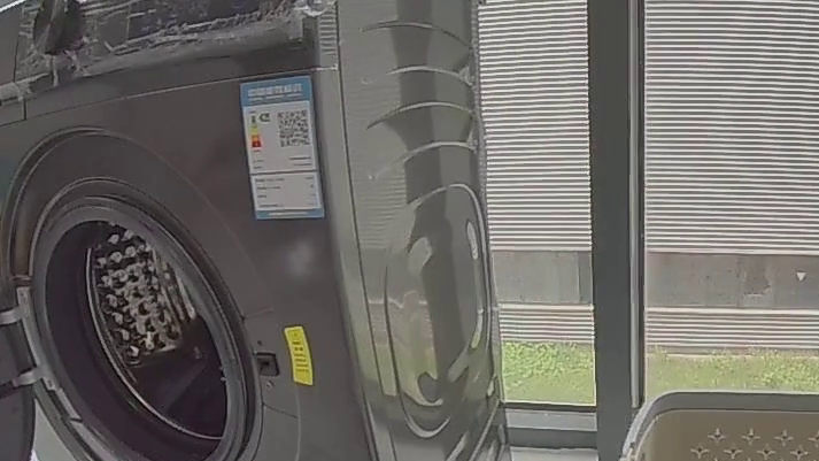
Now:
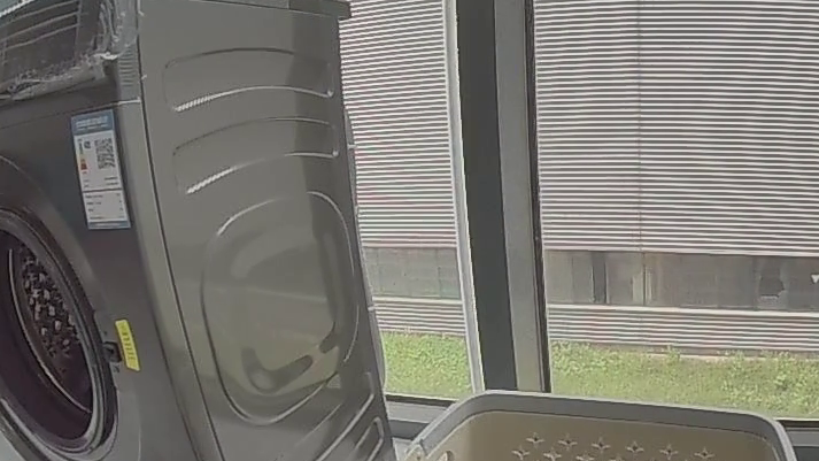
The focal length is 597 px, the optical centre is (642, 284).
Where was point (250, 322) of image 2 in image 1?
[420, 325]
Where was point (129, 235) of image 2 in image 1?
[319, 225]
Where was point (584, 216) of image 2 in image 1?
[694, 214]
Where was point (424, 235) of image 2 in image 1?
[524, 233]
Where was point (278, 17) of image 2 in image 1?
out of view
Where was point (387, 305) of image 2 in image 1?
hidden
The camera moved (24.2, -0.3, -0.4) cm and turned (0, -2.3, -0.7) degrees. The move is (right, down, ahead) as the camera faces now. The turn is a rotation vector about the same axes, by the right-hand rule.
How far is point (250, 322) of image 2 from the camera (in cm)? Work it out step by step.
Same point in image 1: (420, 325)
Lens distortion: too large to triangulate
Estimated depth ≈ 61.1 cm
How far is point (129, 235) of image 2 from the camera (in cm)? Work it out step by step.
Same point in image 1: (319, 225)
Lens distortion: too large to triangulate
Estimated depth ≈ 44.9 cm
